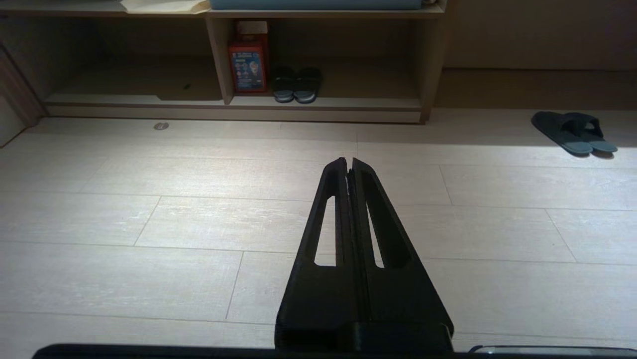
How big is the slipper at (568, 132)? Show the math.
True span ≈ 24.3 cm
Opposite edges: (540, 111), (592, 150)
Apparent span = √((592 - 540)² + (150 - 111)²) = 65 px
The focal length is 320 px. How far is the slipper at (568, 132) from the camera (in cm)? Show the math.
Distance = focal length × true span / apparent span = 320 × 24.3 / 65 = 119.6 cm
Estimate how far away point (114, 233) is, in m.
0.928
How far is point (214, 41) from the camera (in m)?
1.133
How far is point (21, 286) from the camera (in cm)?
80.6
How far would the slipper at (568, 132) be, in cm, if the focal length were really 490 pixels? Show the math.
Distance = focal length × true span / apparent span = 490 × 24.3 / 65 = 183.2 cm
